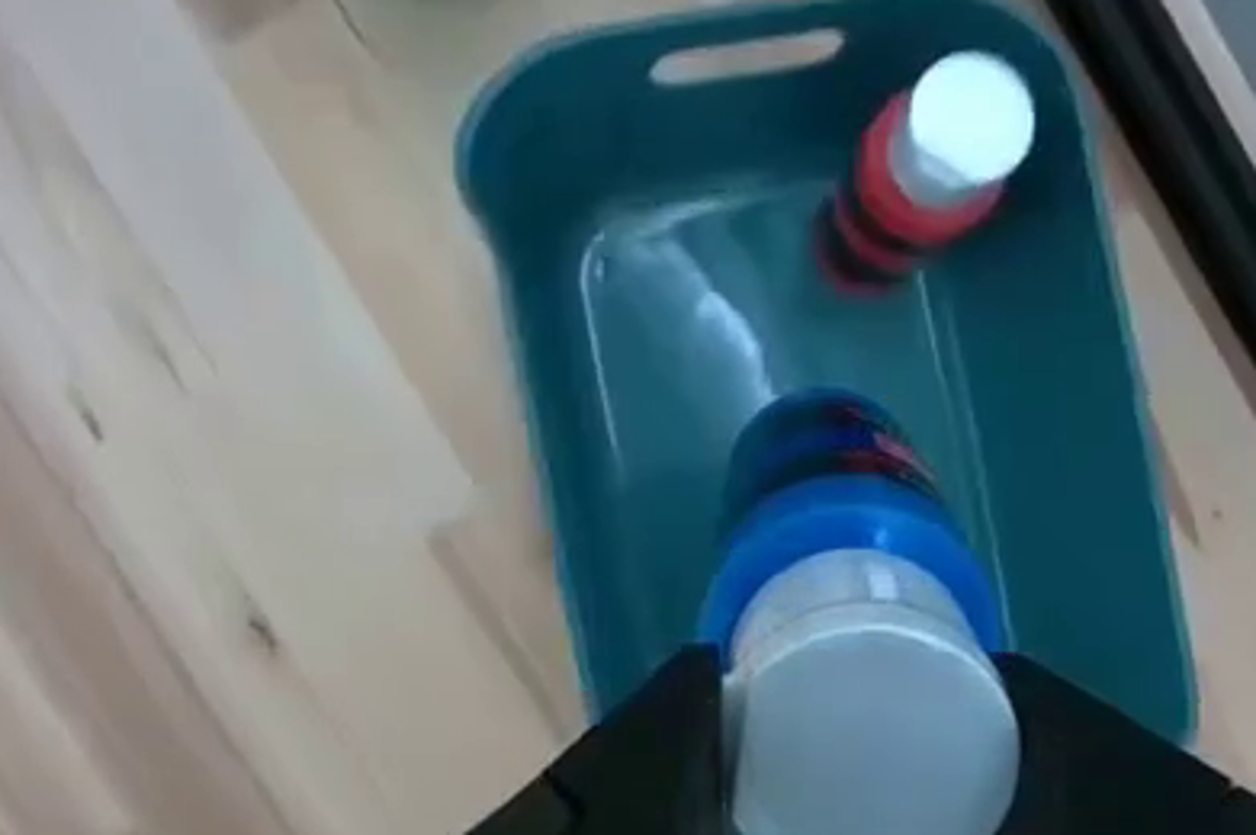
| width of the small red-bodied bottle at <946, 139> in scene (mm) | 32 |
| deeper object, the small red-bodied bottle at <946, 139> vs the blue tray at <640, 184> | blue tray |
